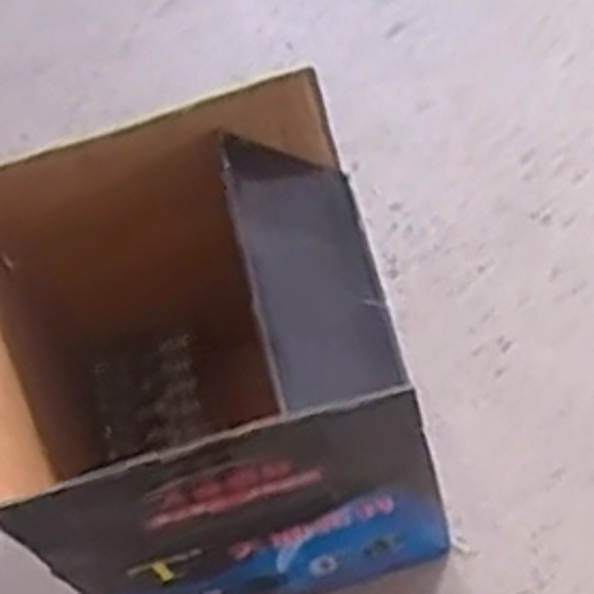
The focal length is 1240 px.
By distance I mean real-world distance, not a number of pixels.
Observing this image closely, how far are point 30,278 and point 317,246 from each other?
304 mm

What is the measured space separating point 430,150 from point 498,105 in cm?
11.6

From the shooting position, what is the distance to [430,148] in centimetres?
169.9

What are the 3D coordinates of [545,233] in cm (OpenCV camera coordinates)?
(32.9, -8.4, 162.3)

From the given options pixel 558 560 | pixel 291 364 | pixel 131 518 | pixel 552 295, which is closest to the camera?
pixel 131 518

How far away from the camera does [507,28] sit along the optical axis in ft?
5.92

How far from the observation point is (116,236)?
130.7cm

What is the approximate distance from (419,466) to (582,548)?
0.34 metres

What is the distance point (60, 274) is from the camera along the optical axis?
4.376ft

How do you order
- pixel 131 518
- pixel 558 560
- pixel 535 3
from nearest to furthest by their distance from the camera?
pixel 131 518, pixel 558 560, pixel 535 3

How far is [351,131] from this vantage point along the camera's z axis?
1.74 m

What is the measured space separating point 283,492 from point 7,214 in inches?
15.07

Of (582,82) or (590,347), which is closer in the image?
(590,347)

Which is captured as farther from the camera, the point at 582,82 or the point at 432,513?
the point at 582,82

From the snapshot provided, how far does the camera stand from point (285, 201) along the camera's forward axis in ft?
4.16

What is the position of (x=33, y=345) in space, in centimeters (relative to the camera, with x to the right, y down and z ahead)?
(-29.0, 5.4, 141.6)

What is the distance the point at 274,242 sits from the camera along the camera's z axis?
1251mm

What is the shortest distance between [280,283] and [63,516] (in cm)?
31.7

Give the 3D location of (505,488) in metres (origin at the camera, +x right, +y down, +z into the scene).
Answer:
(0.245, 0.226, 1.446)

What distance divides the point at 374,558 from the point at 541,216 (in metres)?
0.54

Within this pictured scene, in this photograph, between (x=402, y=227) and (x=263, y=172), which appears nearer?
(x=263, y=172)

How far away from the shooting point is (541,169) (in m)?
1.66

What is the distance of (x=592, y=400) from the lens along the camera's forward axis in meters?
1.50
